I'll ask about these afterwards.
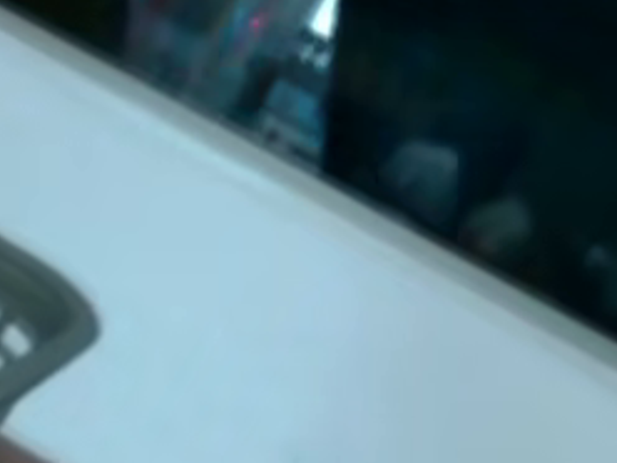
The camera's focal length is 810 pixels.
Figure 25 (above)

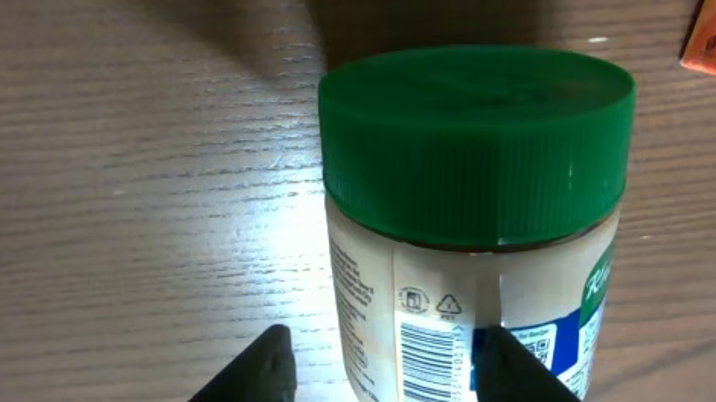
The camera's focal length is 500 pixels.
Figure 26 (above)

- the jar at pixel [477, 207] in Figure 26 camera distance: 8.1 centimetres
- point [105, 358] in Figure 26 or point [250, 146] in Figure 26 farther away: Point [105, 358] in Figure 26
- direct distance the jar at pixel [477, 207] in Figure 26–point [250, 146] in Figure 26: 8.0 centimetres
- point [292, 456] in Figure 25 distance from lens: 75.8 centimetres
